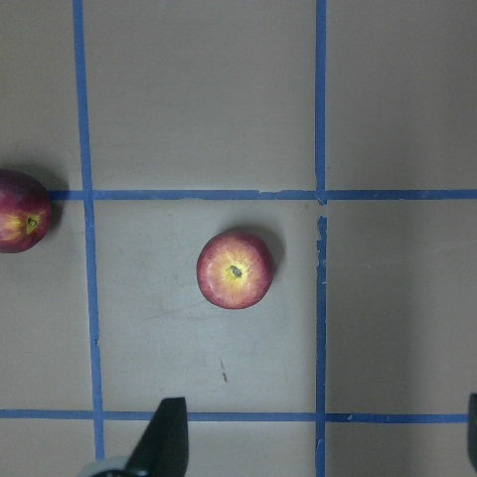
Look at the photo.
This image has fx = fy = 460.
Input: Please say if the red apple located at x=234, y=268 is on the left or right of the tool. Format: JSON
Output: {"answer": "left"}
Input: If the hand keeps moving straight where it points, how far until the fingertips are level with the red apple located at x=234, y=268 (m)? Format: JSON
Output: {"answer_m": 0.222}
